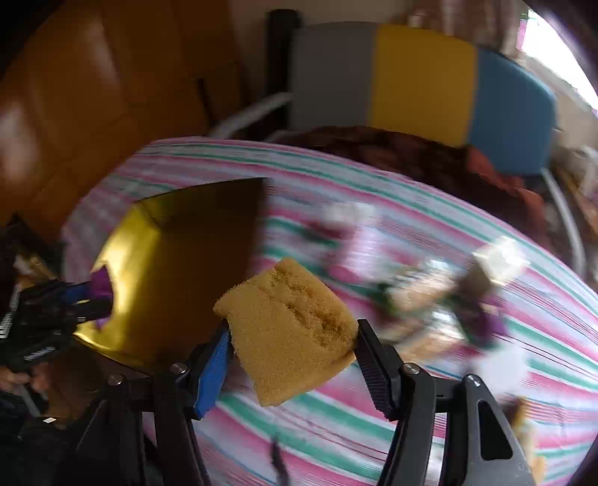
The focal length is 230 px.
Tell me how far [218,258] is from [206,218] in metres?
0.096

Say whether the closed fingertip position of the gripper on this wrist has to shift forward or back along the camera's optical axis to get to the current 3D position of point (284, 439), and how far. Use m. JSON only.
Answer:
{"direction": "forward", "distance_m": 0.041}

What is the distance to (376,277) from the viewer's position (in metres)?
0.263

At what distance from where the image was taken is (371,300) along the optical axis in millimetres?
248

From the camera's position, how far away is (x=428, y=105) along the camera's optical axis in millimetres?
562

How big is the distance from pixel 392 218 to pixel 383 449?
11.75 inches

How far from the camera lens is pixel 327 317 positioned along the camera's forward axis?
108mm

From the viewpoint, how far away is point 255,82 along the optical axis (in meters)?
1.109

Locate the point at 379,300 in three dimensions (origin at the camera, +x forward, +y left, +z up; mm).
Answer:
(246, -98, -44)

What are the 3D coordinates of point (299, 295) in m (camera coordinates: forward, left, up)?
(0.118, -0.003, -0.018)

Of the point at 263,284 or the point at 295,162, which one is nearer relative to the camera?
the point at 263,284

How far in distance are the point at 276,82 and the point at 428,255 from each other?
1.068 meters

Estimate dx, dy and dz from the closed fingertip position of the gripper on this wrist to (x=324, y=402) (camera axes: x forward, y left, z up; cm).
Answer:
(6.1, -2.9, -10.0)

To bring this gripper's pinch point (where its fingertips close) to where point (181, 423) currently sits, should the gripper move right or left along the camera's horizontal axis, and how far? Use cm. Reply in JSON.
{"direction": "left", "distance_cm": 3.1}

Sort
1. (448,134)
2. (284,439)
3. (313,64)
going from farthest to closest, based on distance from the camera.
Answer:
(313,64) > (448,134) > (284,439)

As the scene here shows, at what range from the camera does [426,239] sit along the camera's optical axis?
28.9cm

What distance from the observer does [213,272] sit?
0.296 meters

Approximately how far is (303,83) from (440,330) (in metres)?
1.008

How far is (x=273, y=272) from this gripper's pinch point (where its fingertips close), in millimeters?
32

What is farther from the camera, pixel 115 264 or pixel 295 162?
pixel 295 162

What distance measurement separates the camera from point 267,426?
0.179 m

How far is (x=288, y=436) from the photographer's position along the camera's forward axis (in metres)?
0.172

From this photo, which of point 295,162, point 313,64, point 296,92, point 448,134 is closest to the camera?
point 295,162

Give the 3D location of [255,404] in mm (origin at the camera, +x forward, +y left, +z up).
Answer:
(193, 38, -142)

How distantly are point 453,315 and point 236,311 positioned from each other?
0.253 m

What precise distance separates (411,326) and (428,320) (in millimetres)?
22

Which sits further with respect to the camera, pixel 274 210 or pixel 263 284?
pixel 274 210
